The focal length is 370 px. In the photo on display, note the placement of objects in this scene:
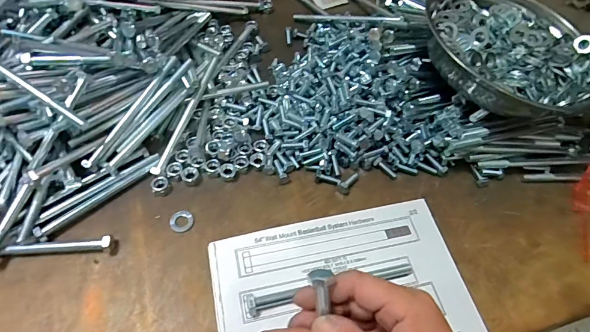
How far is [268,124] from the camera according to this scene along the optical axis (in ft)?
1.47

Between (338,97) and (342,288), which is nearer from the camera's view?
(342,288)

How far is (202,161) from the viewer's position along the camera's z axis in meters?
0.41

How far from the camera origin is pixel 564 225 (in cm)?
42.5

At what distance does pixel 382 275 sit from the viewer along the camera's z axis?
0.34m

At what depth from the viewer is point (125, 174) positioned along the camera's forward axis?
0.39 meters

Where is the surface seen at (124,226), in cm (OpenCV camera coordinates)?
(-17.3, 6.1, 37.0)

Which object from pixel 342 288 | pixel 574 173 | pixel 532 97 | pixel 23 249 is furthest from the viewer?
pixel 574 173

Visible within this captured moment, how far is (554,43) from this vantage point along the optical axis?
1.501 feet

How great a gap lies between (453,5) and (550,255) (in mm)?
327

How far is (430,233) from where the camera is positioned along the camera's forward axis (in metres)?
0.38

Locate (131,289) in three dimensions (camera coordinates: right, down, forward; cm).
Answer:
(-15.1, 11.4, 33.9)

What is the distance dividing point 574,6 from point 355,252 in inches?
26.88

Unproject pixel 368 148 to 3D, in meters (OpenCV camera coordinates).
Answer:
(0.089, -0.021, 0.444)

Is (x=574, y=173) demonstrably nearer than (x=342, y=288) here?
No

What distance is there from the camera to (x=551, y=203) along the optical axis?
1.436 feet

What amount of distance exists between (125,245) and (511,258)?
0.40 metres

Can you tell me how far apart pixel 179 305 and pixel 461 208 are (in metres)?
0.32

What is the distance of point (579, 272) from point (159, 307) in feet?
1.41

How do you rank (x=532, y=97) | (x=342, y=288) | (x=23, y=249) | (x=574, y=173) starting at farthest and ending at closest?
(x=574, y=173)
(x=532, y=97)
(x=23, y=249)
(x=342, y=288)

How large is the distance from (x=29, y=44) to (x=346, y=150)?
1.146 feet

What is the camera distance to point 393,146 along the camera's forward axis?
436 millimetres
